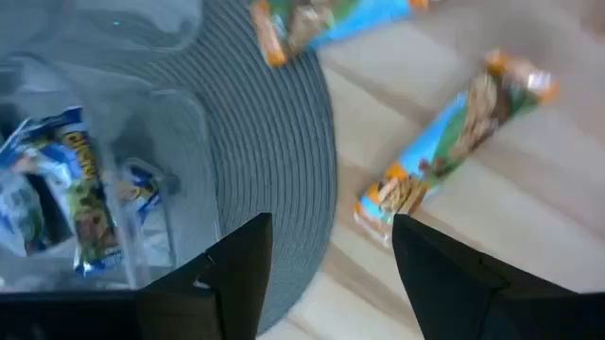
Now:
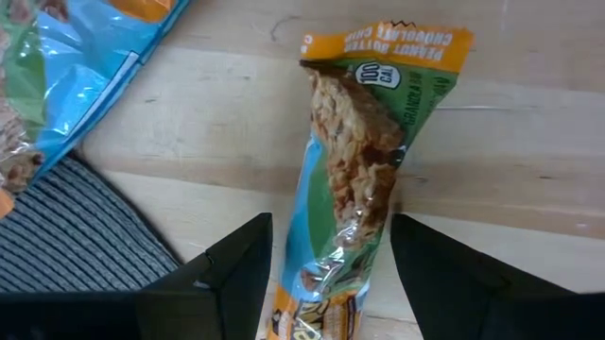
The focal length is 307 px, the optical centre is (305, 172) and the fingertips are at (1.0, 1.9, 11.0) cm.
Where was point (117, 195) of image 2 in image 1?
[322, 86]
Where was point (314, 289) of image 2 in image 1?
[422, 170]
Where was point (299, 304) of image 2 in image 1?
[409, 174]
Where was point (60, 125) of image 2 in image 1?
[335, 33]
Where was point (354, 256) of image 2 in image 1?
[451, 162]
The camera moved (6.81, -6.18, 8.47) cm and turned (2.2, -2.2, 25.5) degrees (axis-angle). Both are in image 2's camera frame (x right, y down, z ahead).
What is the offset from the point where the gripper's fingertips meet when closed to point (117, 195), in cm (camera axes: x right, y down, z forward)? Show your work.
Same point in image 1: (322, 86)
Lens distortion: small
With the camera's turn undone = (322, 86) rotated by (-2.2, 2.2, -25.5) degrees = (297, 97)
Shift in x = 297 - 117 = 180 px
Pixels from centre = 297 - 305 = -8 px
Depth = (focal length * move right - pixels from centre * move ahead) / shift = (307 * 6.81 - (-8) * 8.47) / 180 = (2090.67 - (-67.76)) / 180 = 2158.43 / 180 = 12.0 cm
Right of the camera = (x - centre x) * depth / focal length = (117 - 305) * 12.0 / 307 = -7.3 cm
Down from the camera = (y - centre y) * depth / focal length = (195 - 172) * 12.0 / 307 = 0.9 cm
Offset = (right, down, depth) - fingertips = (-7.3, 0.9, 12.0) - (1.0, 1.9, 11.0) = (-8.3, -1.0, 1.0) cm
Between the fingers? no
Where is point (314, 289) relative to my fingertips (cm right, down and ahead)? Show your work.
Same point in image 1: (422, 170)
Lens distortion: small
With the camera's turn undone = (422, 170) rotated by (-2.2, 2.2, -25.5) degrees = (425, 128)
Shift in y = 128 - 289 = -161 px
Pixels from centre = 128 - 172 = -44 px
Depth = (focal length * move down - pixels from centre * move ahead) / shift = (307 * (-6.18) - (-44) * 8.47) / (-161) = (-1897.26 - (-372.68)) / (-161) = -1524.58 / (-161) = 9.5 cm
Right of the camera = (x - centre x) * depth / focal length = (314 - 305) * 9.5 / 307 = 0.3 cm
Down from the camera = (y - centre y) * depth / focal length = (289 - 172) * 9.5 / 307 = 3.6 cm
Offset = (right, down, depth) - fingertips = (0.3, 3.6, 9.5) - (1.0, 1.9, 11.0) = (-0.7, 1.7, -1.5) cm
Between the fingers? maybe
